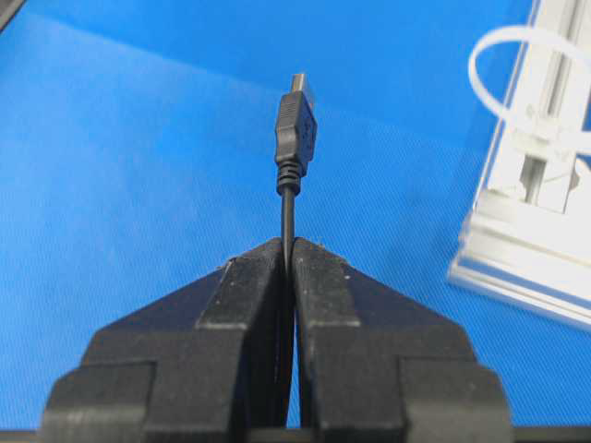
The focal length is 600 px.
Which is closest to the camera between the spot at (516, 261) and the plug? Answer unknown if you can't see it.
The plug
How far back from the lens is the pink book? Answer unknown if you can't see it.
unknown
